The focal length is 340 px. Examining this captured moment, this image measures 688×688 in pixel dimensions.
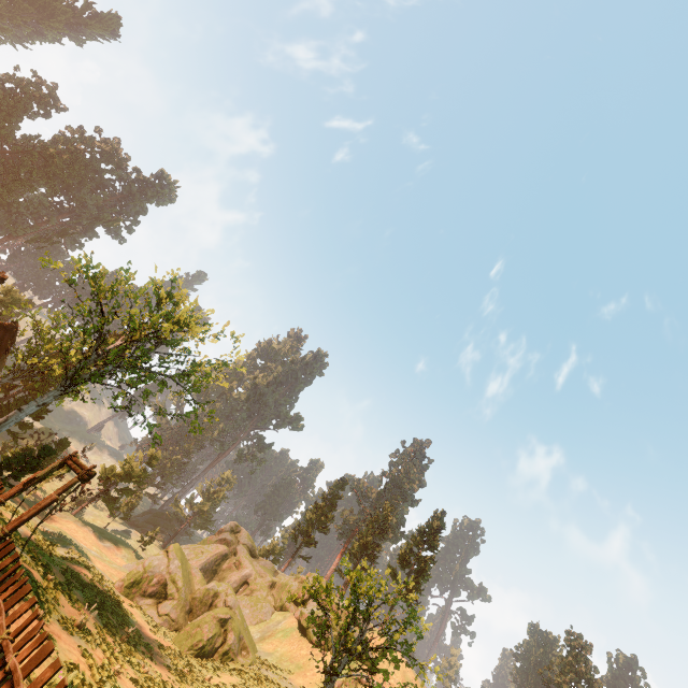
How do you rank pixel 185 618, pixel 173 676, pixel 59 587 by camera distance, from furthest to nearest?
pixel 185 618
pixel 173 676
pixel 59 587

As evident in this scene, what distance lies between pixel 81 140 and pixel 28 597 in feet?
266

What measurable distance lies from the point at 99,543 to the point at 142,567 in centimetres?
1550

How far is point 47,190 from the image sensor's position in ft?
206

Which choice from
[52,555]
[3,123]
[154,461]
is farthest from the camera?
[3,123]

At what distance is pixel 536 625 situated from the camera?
78875 mm

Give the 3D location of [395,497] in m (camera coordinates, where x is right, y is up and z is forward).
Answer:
(10.15, -30.45, 68.38)

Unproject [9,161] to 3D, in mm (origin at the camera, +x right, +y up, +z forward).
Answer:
(-58406, 31781, 60000)

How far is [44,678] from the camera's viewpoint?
705cm

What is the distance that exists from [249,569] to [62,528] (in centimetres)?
2008

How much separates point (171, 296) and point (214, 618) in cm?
2538

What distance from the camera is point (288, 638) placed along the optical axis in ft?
108

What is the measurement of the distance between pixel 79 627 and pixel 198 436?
215ft

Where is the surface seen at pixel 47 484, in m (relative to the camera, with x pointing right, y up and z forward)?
(-48.08, -22.77, 55.84)

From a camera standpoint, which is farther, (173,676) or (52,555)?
(52,555)

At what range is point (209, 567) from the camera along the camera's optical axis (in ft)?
133

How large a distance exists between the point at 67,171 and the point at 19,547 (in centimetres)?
7457

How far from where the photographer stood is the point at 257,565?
4297 centimetres

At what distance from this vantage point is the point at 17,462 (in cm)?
1903

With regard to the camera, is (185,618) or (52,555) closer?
(52,555)

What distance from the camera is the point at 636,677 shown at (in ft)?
246

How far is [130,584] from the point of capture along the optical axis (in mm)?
29047

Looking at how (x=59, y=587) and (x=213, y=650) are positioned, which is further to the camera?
(x=213, y=650)
